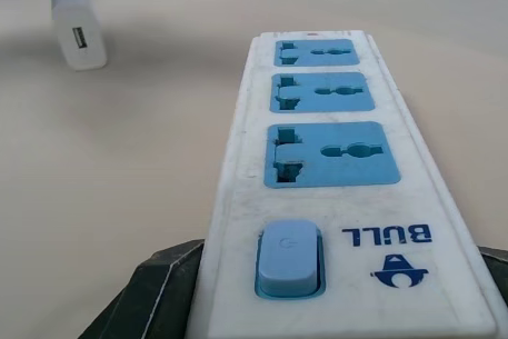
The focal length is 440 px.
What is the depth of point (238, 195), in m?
0.10
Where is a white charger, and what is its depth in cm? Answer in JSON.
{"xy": [80, 45], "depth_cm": 26.7}
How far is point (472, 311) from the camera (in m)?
0.07
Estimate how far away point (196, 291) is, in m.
0.08
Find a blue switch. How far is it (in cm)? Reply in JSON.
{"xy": [287, 258], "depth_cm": 7.7}
